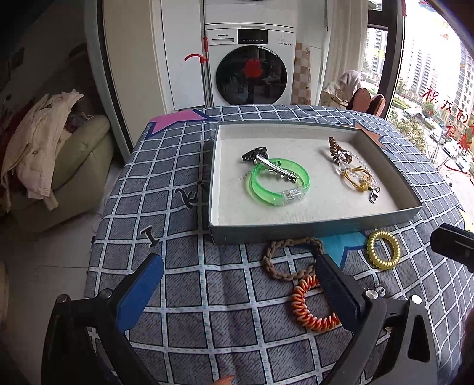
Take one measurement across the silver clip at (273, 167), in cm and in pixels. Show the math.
Real size ≈ 6.1 cm
Opposite edges: (256, 157), (296, 180)
Size in the image = √((296 - 256)² + (180 - 157)²) = 46 px
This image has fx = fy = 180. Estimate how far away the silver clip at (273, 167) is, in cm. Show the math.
Distance from the camera = focal length · real size / size in the image = 180 · 6.1 / 46 = 23.9 cm
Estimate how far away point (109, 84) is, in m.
0.63
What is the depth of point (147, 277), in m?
0.08
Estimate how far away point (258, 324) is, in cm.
12.8
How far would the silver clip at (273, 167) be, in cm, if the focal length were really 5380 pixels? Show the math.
Distance from the camera = focal length · real size / size in the image = 5380 · 6.1 / 46 = 713.4 cm
